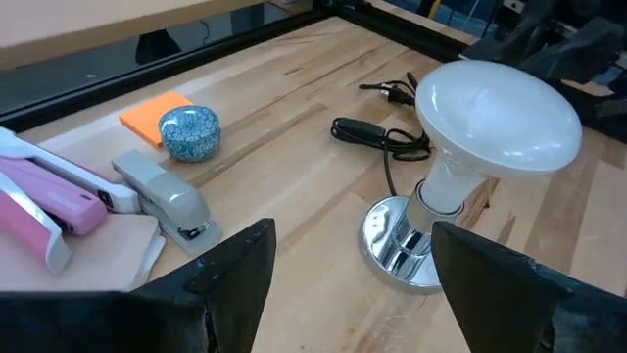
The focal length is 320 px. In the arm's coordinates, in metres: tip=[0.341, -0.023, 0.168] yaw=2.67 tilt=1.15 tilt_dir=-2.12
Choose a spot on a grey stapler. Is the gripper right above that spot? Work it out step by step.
Grey stapler: pixel (161, 196)
Where the gripper would land: below the picture
Offset right in the picture: about -0.117 m
Offset up in the picture: about 0.106 m
Picture right, in the arm's axes = (cos(yaw), sin(yaw)) = (cos(2.67), sin(2.67)) = (-0.891, 0.454)
Picture up, in the arm's axes = (-sin(yaw), cos(yaw)) = (-0.454, -0.891)
Move = offset right * picture right + offset up * picture up = -0.117 * (-0.891, 0.454) + 0.106 * (-0.454, -0.891) = (0.056, -0.148) m
New position = tip + move = (0.341, -0.023) + (0.056, -0.148) = (0.397, -0.171) m
Distance to move = sqrt(0.056^2 + (-0.148)^2) = 0.158 m
Lined up (within 0.02 m)? 0.158 >= 0.02, so no
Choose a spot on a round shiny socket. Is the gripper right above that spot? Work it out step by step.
Round shiny socket: pixel (398, 244)
Where the gripper would land: below the picture
Offset right in the picture: about 0.089 m
Offset up in the picture: about 0.101 m
Picture right, in the arm's axes = (cos(yaw), sin(yaw)) = (cos(2.67), sin(2.67)) = (-0.891, 0.454)
Picture up, in the arm's axes = (-sin(yaw), cos(yaw)) = (-0.454, -0.891)
Move = offset right * picture right + offset up * picture up = 0.089 * (-0.891, 0.454) + 0.101 * (-0.454, -0.891) = (-0.125, -0.050) m
New position = tip + move = (0.341, -0.023) + (-0.125, -0.050) = (0.216, -0.073) m
Distance to move = sqrt((-0.125)^2 + (-0.050)^2) = 0.135 m
Lined up (within 0.02 m)? 0.135 >= 0.02, so no
